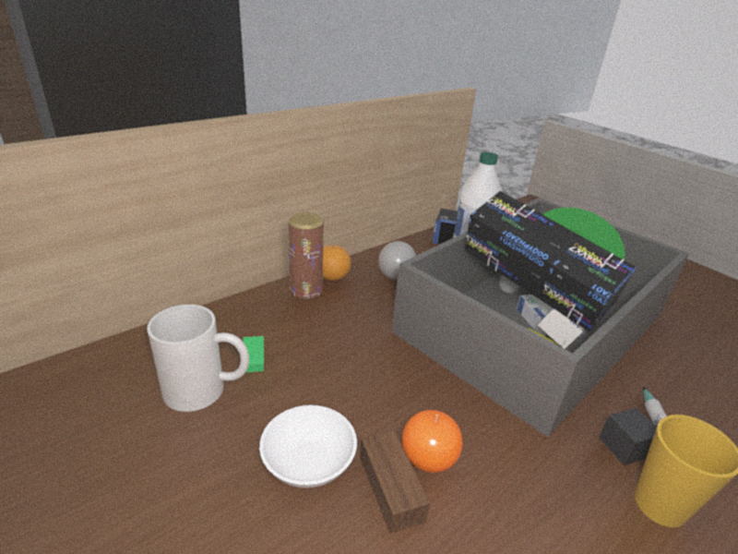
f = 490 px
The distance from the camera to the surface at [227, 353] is 26.8 inches.
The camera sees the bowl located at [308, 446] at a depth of 21.8 inches.
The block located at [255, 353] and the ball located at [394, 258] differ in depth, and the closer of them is the block.
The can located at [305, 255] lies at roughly 29.6 inches from the camera.
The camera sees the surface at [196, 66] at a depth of 73.3 inches.
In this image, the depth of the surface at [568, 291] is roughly 24.5 inches.
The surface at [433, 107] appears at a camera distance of 48.6 inches.
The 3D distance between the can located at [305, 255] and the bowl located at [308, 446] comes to 11.8 inches.
